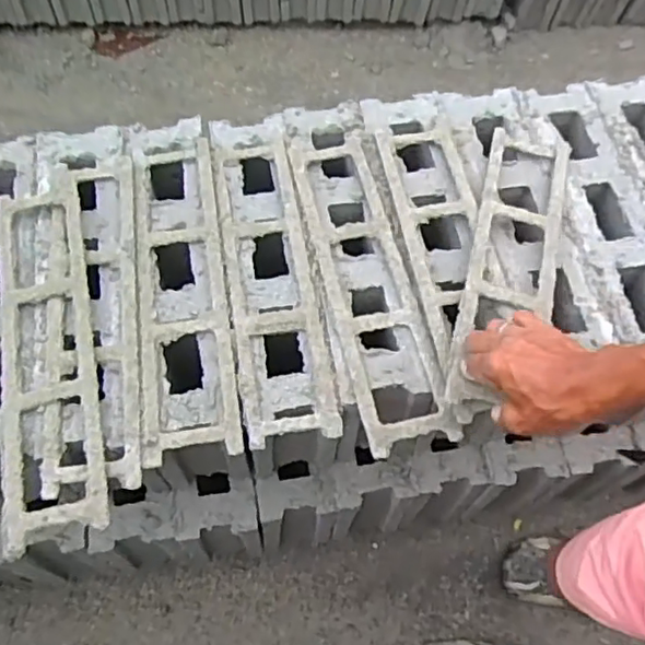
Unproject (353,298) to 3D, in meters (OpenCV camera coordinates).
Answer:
(0.033, -0.025, 0.707)

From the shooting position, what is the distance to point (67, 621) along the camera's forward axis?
1.175 meters

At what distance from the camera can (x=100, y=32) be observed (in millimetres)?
1860

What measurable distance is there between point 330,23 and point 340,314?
143.8cm

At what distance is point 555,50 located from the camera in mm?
1886

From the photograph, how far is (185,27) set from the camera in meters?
1.846

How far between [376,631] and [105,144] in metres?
0.919

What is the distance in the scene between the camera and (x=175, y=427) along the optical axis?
62.6cm

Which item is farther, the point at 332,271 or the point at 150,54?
the point at 150,54

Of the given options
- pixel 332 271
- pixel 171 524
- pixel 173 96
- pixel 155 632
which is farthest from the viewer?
pixel 173 96

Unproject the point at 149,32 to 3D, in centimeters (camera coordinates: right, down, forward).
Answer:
(-48.5, -81.3, 186.0)

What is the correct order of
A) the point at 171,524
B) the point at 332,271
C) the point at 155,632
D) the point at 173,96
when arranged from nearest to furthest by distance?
the point at 332,271
the point at 171,524
the point at 155,632
the point at 173,96

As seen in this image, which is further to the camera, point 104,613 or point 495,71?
point 495,71

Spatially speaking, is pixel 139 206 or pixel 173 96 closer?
pixel 139 206

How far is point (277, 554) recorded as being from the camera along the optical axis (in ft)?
3.989

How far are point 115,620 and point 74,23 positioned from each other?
1538 millimetres

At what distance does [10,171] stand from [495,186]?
1.879ft

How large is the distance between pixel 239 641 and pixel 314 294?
0.768m

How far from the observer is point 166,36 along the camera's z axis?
1.853 m

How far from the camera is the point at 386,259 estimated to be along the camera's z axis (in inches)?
28.10

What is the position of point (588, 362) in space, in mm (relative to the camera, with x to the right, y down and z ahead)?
(206, 31, 515)

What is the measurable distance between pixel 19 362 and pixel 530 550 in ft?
3.058

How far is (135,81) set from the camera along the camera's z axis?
1780 millimetres
